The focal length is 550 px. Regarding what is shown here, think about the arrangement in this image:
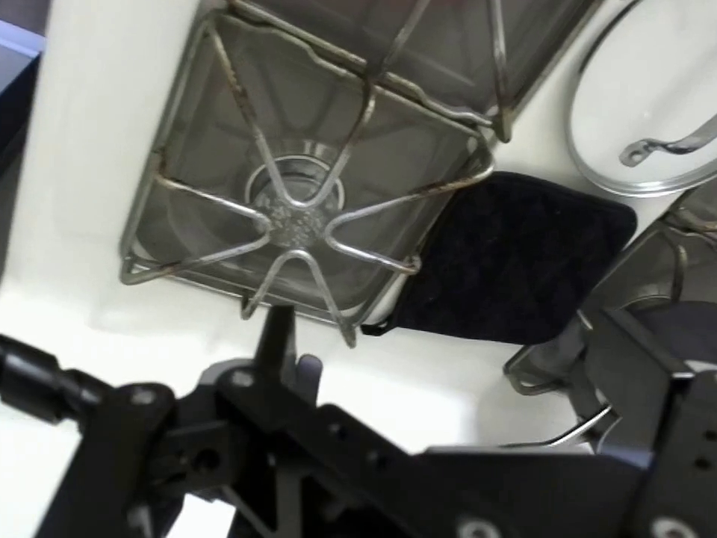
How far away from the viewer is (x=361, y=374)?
0.56m

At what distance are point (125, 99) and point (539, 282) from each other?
1.164 ft

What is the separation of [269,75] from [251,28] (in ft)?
0.10

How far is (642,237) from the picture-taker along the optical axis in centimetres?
47.5

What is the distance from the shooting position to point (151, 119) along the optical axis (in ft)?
1.19

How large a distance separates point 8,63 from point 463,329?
2.964ft

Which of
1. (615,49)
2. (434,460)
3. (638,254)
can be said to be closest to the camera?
(434,460)

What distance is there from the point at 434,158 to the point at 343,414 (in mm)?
340

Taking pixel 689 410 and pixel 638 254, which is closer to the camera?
pixel 689 410

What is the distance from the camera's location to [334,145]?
395 mm

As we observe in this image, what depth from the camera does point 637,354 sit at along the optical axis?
137 mm

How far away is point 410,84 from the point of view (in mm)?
372

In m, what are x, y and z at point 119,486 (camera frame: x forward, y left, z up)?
(0.084, 0.037, -0.034)

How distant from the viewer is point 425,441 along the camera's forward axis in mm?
647

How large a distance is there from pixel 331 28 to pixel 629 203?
0.897 ft

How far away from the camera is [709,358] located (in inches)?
16.82

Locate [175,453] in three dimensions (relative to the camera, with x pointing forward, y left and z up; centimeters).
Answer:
(10.6, 3.6, -3.6)

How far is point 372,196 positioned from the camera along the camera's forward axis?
43.1cm

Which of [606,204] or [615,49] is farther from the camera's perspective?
[606,204]

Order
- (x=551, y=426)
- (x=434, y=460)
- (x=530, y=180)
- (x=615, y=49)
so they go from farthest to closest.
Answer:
(x=551, y=426)
(x=530, y=180)
(x=615, y=49)
(x=434, y=460)

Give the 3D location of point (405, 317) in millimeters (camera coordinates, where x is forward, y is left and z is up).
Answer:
(490, -42, -44)

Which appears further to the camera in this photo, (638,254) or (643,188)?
(638,254)

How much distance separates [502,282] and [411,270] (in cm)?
9.2
